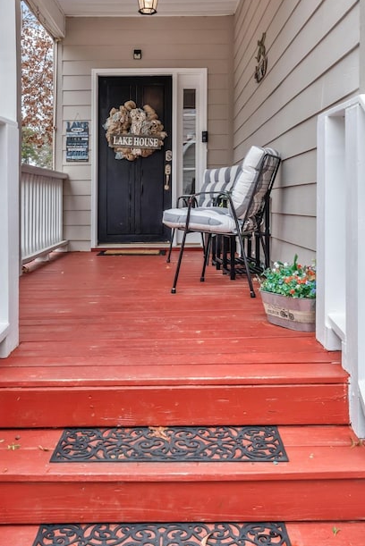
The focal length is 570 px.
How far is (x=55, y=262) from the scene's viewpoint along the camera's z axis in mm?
5152

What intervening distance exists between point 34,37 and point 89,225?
2.11 meters

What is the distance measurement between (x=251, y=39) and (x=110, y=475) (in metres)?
4.20

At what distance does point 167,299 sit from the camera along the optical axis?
9.99 ft

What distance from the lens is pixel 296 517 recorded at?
1.43 m

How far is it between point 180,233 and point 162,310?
373cm

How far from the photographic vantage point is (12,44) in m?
4.16

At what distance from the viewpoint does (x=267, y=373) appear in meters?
1.70

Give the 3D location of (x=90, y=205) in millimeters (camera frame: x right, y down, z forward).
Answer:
(-995, -737, 6186)

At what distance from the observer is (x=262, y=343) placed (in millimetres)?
2061

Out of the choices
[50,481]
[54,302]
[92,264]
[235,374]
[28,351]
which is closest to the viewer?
[50,481]

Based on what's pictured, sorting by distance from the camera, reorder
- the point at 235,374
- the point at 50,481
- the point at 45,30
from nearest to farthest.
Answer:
the point at 50,481 → the point at 235,374 → the point at 45,30

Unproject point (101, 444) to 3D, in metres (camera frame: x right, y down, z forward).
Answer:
(-0.22, 0.48, 1.58)

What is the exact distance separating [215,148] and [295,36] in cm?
308

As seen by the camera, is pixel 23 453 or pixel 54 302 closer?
pixel 23 453

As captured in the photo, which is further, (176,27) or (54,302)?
(176,27)

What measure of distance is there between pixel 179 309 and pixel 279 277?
24.2 inches

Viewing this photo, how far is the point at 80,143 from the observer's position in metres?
6.14

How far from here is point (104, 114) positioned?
242 inches

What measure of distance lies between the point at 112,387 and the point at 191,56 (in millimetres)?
5147

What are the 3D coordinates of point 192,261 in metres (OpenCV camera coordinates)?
(0.09, -0.10, 5.14)

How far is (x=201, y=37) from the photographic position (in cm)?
605

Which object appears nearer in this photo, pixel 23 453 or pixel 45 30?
pixel 23 453
